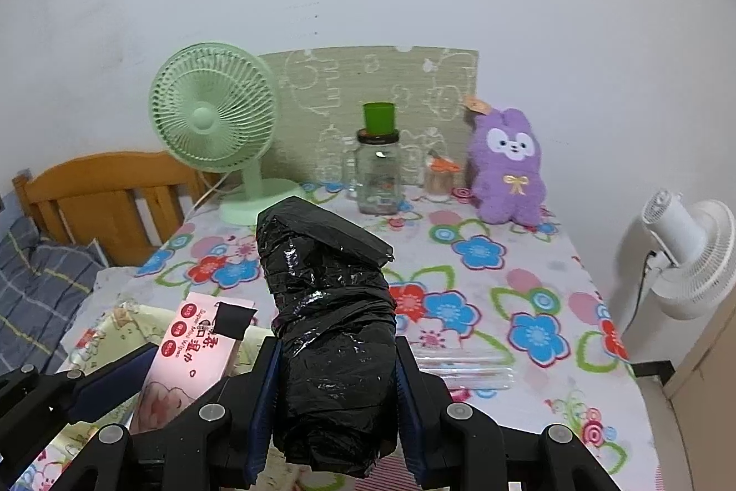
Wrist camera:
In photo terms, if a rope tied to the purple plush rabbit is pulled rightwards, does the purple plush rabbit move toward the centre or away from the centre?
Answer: away from the centre
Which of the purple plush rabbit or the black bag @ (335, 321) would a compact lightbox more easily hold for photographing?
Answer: the black bag
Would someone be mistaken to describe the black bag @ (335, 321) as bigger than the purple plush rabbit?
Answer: yes
